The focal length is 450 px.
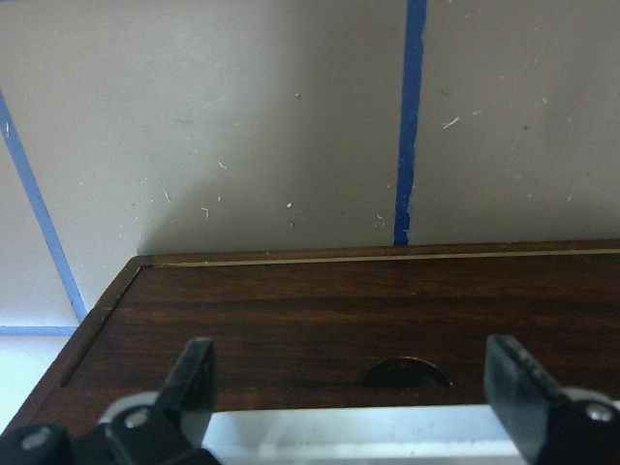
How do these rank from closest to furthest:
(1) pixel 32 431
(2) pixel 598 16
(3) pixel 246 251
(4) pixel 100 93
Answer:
(1) pixel 32 431, (2) pixel 598 16, (4) pixel 100 93, (3) pixel 246 251

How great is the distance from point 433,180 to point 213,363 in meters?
0.19

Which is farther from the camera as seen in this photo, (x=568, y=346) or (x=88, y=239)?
(x=88, y=239)

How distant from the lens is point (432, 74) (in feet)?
0.81

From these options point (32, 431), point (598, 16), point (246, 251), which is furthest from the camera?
point (246, 251)

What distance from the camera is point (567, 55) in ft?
0.78

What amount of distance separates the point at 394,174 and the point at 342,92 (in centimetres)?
6.0

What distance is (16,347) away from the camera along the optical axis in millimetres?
378

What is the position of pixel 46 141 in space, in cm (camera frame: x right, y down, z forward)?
(-17.2, -5.7, 28.6)

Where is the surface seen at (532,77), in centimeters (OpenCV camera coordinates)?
(11.9, -8.4, 24.5)

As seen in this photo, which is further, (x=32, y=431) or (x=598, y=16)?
(x=598, y=16)

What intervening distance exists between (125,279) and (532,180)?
0.27 meters

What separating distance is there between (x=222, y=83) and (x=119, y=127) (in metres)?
0.07

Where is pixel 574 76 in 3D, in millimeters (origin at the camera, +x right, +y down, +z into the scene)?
(142, -85, 243)

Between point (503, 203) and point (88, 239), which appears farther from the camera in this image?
point (88, 239)

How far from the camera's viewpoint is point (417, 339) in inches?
9.73

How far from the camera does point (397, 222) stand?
0.29 meters

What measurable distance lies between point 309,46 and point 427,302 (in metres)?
0.16

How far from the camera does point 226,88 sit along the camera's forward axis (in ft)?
0.86

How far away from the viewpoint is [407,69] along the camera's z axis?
0.25m

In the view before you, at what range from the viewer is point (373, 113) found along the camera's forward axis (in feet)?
0.85

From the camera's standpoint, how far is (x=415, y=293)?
0.28 m

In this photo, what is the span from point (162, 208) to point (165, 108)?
0.225 ft
